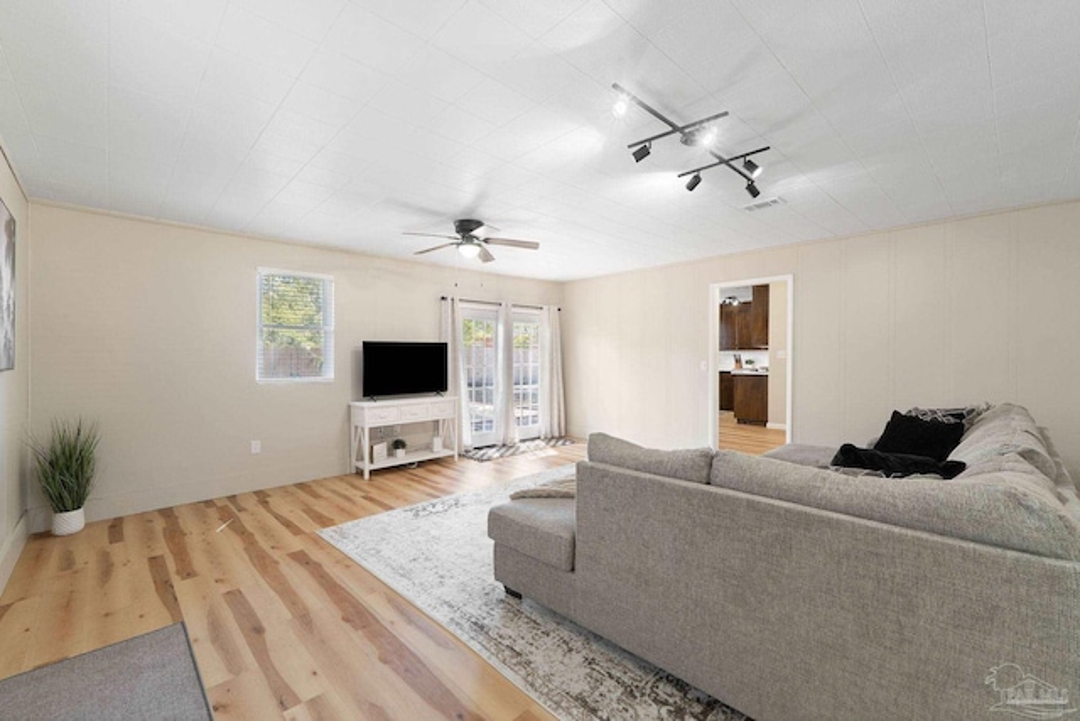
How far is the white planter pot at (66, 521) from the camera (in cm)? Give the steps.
Edges: (51, 521), (85, 521)
Physical size ≈ 25.4 cm
Size in the image = 85 − 51 = 34 px
Focal length ≈ 460 px
Depth = focal length × physical size ÷ size in the image = 460 × 25.4 ÷ 34 = 343.6 cm
